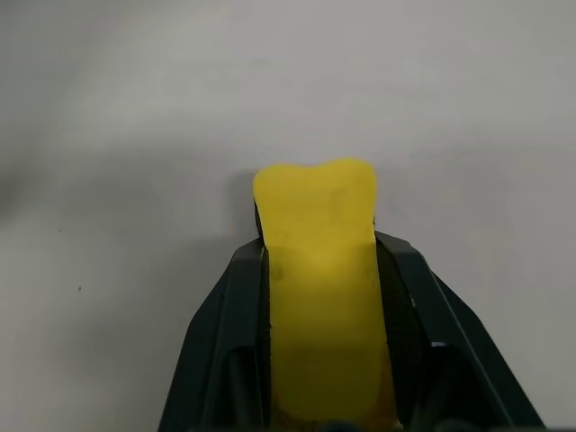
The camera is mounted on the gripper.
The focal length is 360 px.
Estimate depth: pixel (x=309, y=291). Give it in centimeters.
~8.4 cm.
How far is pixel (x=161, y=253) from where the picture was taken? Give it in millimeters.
~105 mm.
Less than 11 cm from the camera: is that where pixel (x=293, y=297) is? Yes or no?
Yes.
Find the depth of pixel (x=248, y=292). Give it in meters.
~0.070 m.
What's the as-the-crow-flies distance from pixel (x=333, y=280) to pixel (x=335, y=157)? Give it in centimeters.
~5.3 cm.
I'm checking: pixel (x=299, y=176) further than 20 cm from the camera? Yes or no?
No.
